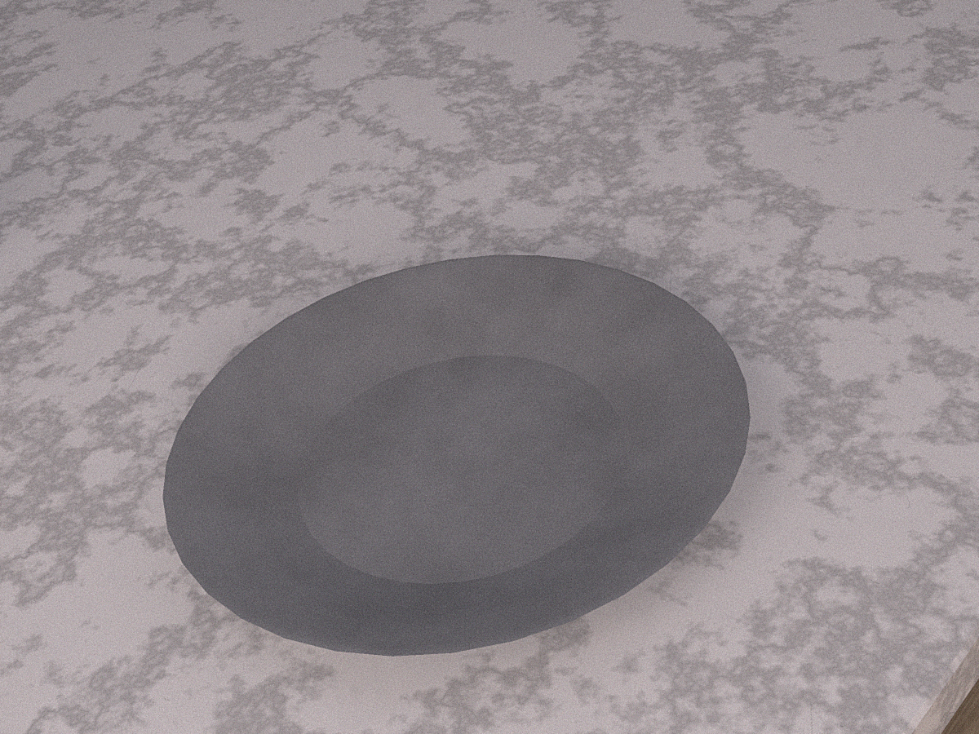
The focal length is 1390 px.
Please tell me the depth of the spot at (604, 655) as seen from the camera. Reply in plain English.
Roughly 50.7 cm.

Based on this photo, what's the distance between the spot at (242, 577) and the plate at (456, 455)? Reply in plain English.
About 10.9 cm, straight-line.

checking depth order, the spot at (860, 50) or the plate at (456, 455) nearer the camera? Reply in plain English.
The plate at (456, 455) is the nearer one.

which of the spot at (242, 577) and the spot at (541, 65) does the camera see from farther away
Reply in plain English.
the spot at (541, 65)

What distance is the spot at (936, 55) from the camera at? Reply in plain English.
It's 81.1 cm away.

In this image, is the spot at (11, 706) over 130 cm away from the camera? True or false?
false

distance from camera to the spot at (449, 610)? Reply in plain English.
Depth: 52.1 cm.

